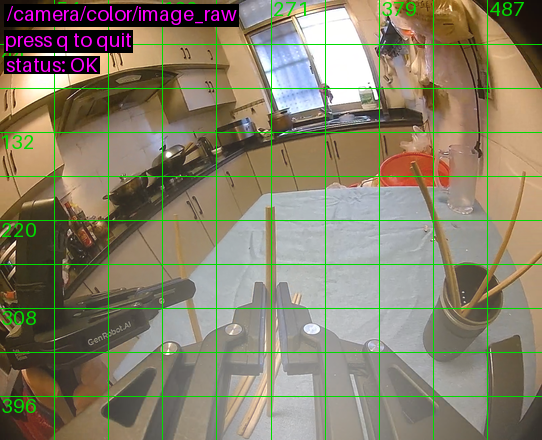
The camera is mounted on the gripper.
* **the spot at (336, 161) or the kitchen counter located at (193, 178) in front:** The kitchen counter located at (193, 178).
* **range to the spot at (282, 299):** 10 centimetres.
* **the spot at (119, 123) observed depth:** 111 centimetres.
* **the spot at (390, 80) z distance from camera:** 109 centimetres.
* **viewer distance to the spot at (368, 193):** 53 centimetres.
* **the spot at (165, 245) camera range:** 103 centimetres.
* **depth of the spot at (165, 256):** 103 centimetres.
